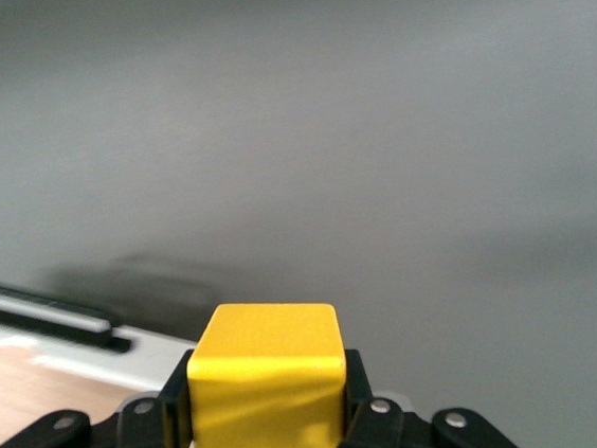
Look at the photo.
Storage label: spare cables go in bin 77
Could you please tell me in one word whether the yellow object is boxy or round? Boxy
Find the distance between the block @ column 266, row 384 and the camera. Measure in mm. Number only. 125
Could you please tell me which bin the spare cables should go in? The spare cables should go in bin 77.
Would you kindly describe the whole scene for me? A bright yellow, box-like object sits at the bottom centre, with black parts held by silver screws on either side of it. Behind it is a plain grey surface with soft shadows. At the lower left there is a black and white bar-like object, above a white and light brown area.
From the spot at pixel column 94, row 97, how far is the block @ column 266, row 384, in mm? Number only. 461
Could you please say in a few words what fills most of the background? A plain grey surface
In this image, is the spot at pixel column 94, row 97 over 230 mm away from the camera? Write 1 for yes and 0 for no. 1
